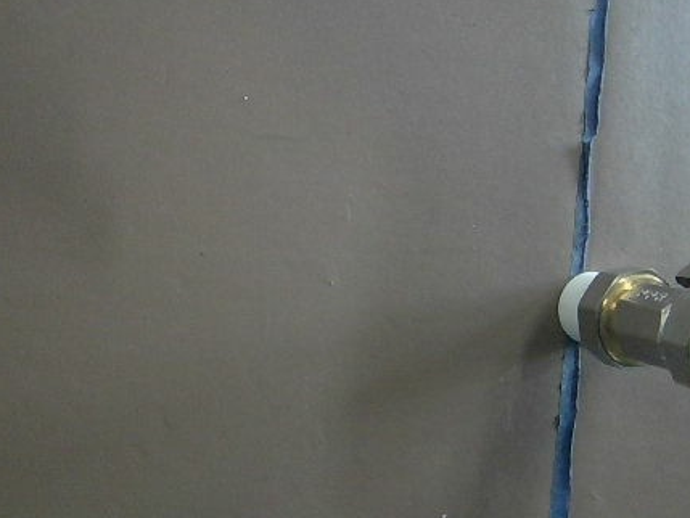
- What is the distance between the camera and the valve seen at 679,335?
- approximately 0.269 metres
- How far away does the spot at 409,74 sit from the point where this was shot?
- approximately 0.305 metres
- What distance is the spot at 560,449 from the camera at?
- approximately 0.345 metres
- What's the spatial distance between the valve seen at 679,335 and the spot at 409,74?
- approximately 0.140 metres
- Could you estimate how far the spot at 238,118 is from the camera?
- approximately 0.284 metres
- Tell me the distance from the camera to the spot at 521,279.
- approximately 0.331 metres
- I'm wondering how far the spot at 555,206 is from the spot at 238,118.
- approximately 0.145 metres
